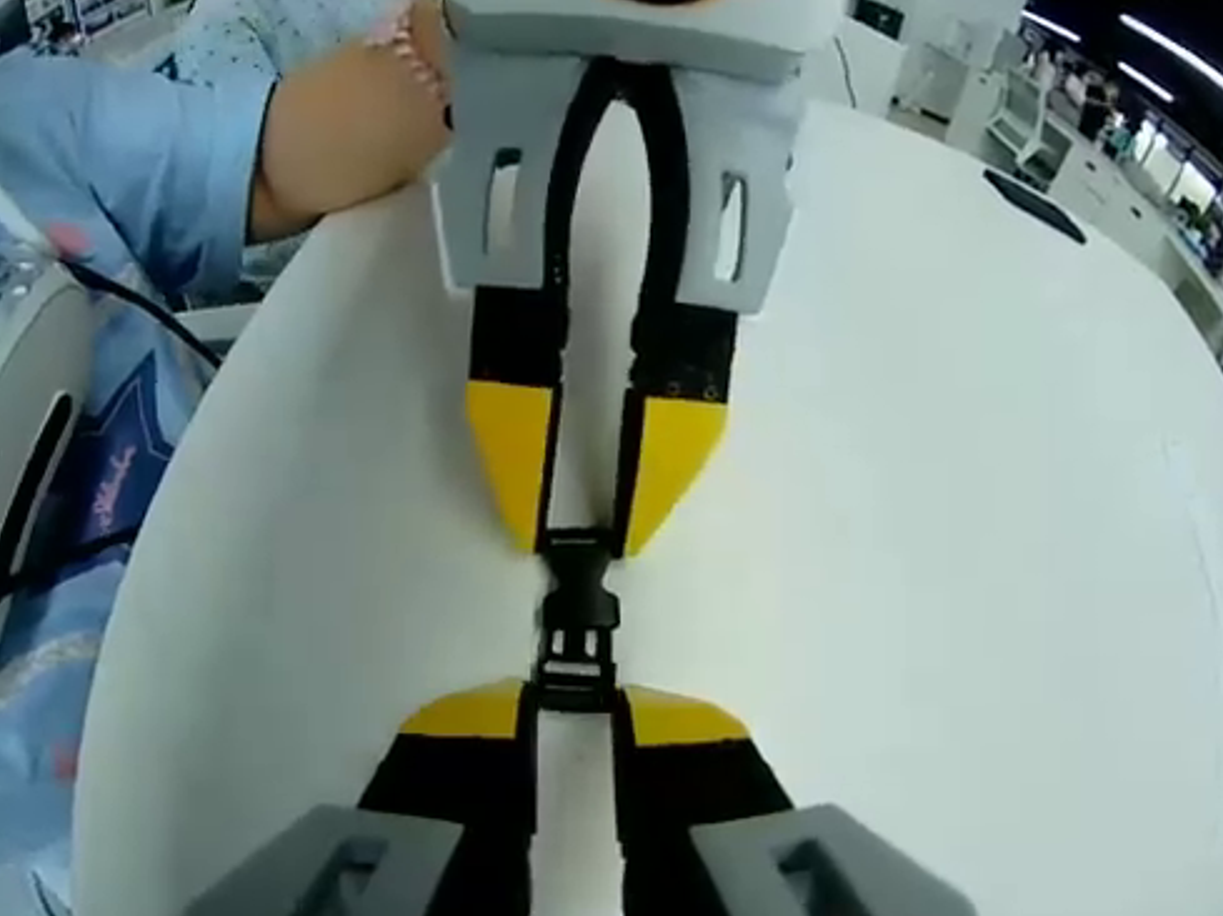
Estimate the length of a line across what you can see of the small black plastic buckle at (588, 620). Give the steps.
Physical size ≈ 2.0 cm
Opposite edges: (542, 618), (619, 622)
Size in pixels = sqrt((619 - 542)^2 + (622 - 618)^2) = 77 px
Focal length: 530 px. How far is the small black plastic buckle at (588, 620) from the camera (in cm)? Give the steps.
Depth = focal length * physical size / size in pixels = 530 * 2.0 / 77 = 13.8 cm
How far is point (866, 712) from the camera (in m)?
0.124
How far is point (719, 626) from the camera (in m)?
0.139
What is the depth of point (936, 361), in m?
0.206
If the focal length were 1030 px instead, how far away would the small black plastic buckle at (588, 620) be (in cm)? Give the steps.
Depth = focal length * physical size / size in pixels = 1030 * 2.0 / 77 = 26.8 cm
